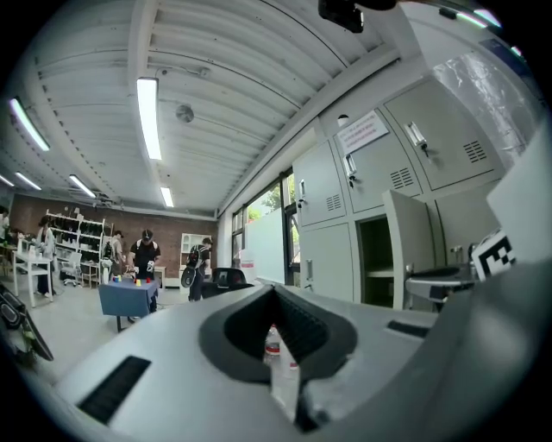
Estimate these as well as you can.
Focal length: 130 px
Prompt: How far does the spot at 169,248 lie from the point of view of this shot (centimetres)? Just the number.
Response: 347.6

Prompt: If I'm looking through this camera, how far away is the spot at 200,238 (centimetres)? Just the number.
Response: 408.4

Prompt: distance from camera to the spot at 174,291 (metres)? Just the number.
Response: 3.048

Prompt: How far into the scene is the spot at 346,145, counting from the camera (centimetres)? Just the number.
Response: 50.2

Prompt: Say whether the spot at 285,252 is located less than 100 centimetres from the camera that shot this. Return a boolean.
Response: False

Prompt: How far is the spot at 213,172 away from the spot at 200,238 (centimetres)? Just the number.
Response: 264.3

